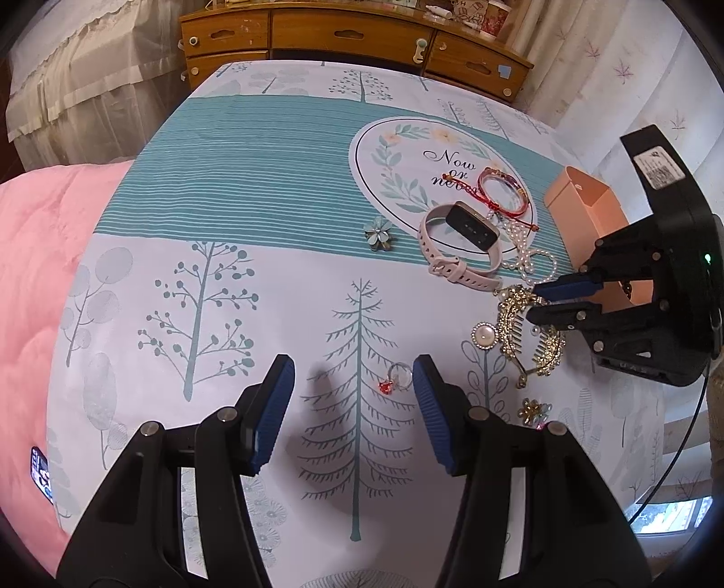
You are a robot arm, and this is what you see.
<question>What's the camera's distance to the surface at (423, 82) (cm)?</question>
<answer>~35.9 cm</answer>
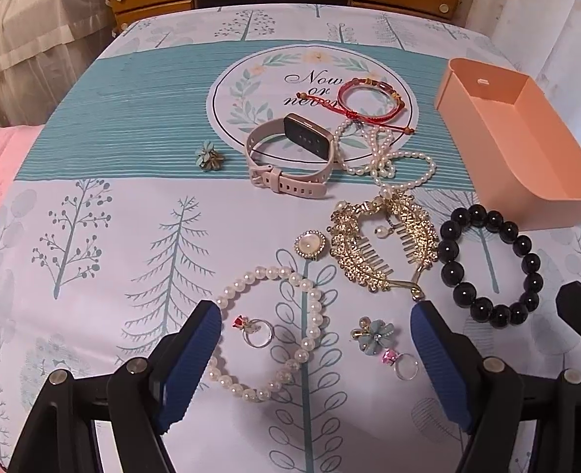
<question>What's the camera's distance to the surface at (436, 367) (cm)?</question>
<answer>~8.3 cm</answer>
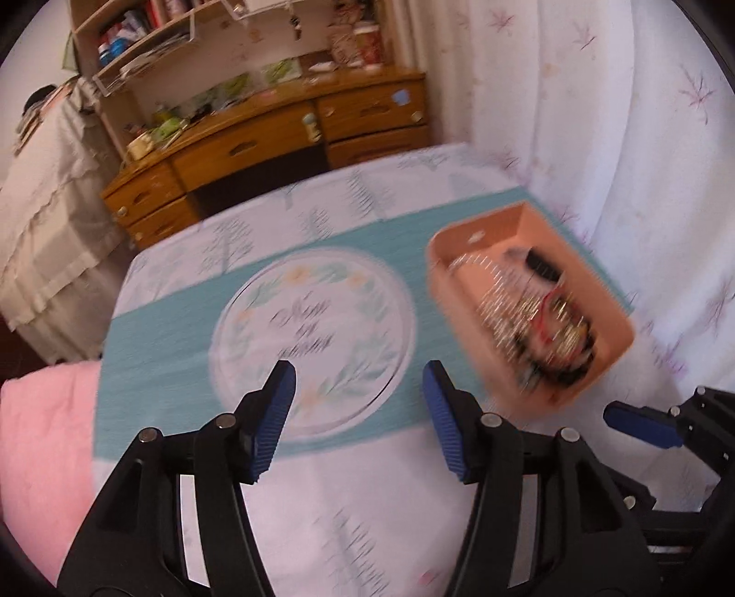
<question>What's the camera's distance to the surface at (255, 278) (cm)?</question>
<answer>~31.4 cm</answer>
